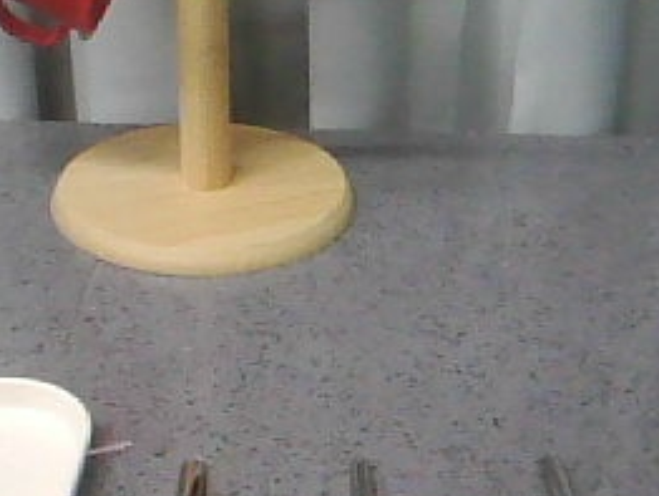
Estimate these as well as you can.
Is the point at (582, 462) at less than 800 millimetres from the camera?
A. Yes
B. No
A
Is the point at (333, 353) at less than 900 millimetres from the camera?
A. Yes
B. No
A
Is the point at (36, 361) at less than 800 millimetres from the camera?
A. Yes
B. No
A
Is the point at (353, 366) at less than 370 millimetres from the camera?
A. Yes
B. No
B
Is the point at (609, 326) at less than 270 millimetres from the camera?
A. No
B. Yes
A
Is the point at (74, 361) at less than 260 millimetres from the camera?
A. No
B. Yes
A
